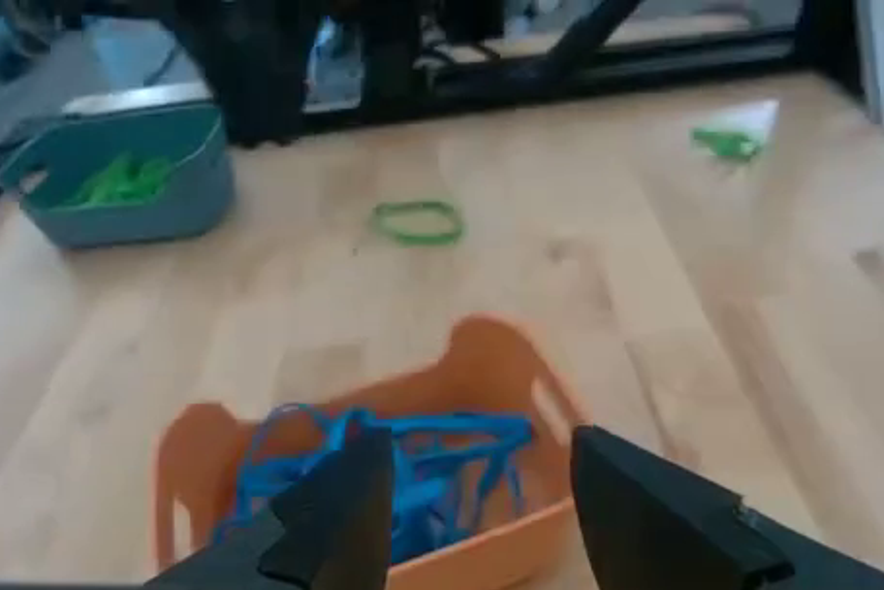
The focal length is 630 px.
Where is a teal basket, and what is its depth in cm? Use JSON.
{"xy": [171, 138], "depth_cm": 49.4}
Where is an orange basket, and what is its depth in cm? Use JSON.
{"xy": [489, 377], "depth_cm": 27.9}
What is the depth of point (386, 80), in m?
0.538
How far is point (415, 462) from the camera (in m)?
0.260
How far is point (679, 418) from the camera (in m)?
0.292
